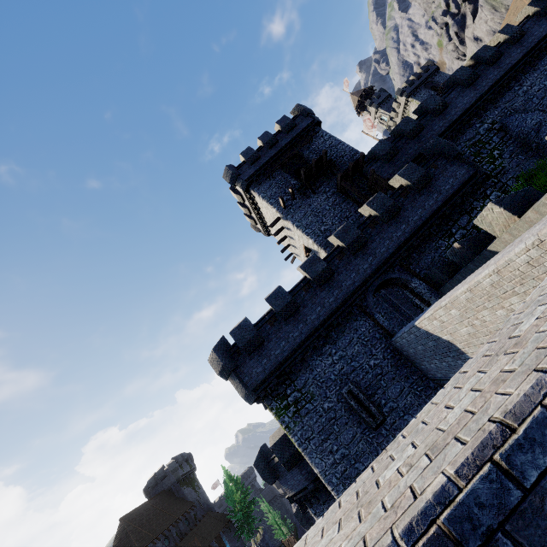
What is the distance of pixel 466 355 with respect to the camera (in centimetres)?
864

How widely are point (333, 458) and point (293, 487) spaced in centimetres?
663

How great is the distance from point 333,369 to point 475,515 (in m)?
15.8

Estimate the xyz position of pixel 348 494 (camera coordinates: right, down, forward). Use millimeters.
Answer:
(469, 1385, 1715)

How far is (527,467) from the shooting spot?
953 millimetres

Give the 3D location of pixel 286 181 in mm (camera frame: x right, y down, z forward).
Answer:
(1298, -9002, 26797)

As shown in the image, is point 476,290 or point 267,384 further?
point 267,384

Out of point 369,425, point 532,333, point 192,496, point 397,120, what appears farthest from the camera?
point 397,120

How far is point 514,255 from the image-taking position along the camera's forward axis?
4418 millimetres

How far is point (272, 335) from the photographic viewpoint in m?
16.7

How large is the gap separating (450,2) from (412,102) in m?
44.9

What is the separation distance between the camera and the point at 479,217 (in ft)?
32.6

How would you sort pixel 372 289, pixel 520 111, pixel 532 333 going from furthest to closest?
pixel 520 111 → pixel 372 289 → pixel 532 333

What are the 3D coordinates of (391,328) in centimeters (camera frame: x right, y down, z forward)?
(676, 315, 1562)

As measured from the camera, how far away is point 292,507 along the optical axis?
203ft

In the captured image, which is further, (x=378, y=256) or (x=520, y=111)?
(x=520, y=111)

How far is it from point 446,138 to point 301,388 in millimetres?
22816

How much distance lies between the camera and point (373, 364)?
15.4m

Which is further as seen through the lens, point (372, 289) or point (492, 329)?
point (372, 289)

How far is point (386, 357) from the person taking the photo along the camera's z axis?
604 inches

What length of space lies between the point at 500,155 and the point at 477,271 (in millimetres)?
21208

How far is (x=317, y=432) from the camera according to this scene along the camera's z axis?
14797mm

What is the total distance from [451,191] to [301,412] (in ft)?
53.9
